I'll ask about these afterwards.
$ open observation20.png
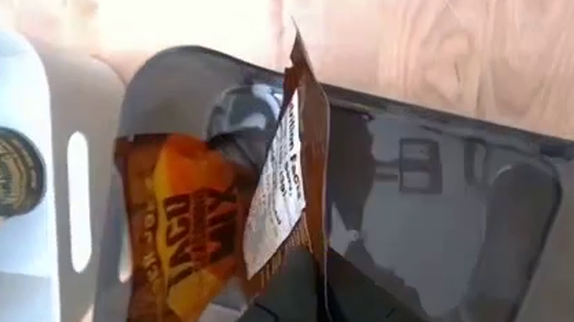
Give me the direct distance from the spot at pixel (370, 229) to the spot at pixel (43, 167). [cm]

17.6

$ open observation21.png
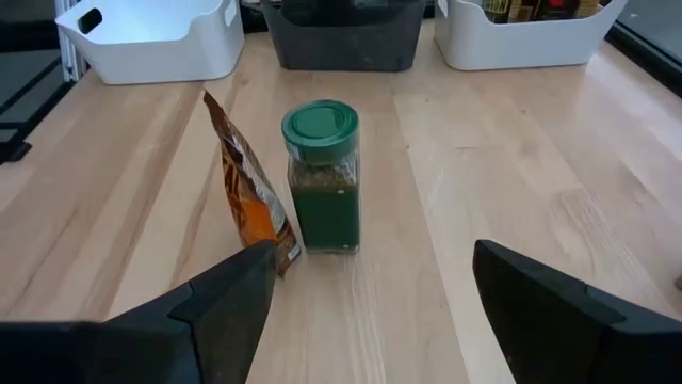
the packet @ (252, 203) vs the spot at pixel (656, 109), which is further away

spot at pixel (656, 109)

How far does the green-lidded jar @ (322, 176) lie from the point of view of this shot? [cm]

20.2

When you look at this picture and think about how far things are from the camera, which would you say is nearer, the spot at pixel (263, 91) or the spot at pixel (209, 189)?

spot at pixel (209, 189)

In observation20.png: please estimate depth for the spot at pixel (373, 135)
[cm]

22.3

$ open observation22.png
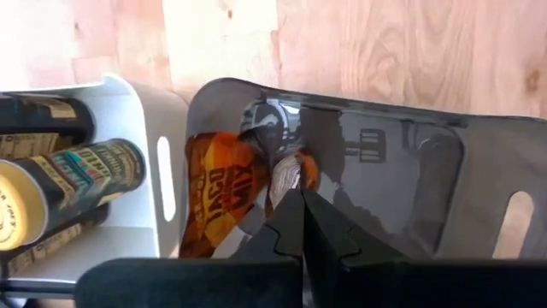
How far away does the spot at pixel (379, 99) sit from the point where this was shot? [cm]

21.4

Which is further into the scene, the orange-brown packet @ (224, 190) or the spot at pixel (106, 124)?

spot at pixel (106, 124)

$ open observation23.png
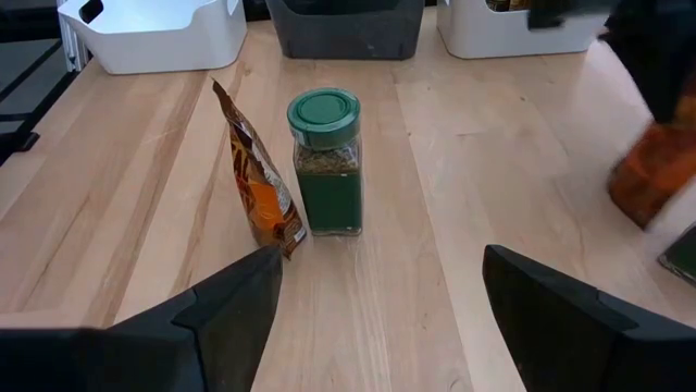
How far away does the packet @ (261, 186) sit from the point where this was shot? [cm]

21.1

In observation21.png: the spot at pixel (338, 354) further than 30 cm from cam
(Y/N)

N.

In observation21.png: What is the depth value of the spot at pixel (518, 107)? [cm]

37.6

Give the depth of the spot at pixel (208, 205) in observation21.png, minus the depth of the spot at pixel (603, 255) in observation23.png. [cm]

4.7

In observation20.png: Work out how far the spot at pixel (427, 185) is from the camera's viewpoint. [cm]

22.4

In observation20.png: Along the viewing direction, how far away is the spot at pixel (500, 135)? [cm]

21.7

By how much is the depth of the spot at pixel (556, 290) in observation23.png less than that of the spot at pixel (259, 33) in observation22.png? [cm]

14.3

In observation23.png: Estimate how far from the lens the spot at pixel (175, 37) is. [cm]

42.5

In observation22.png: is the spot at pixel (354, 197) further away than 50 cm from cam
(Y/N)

N.

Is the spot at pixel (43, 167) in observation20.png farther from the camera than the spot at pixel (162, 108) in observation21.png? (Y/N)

N.

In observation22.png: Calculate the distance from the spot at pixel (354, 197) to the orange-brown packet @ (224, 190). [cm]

11.6

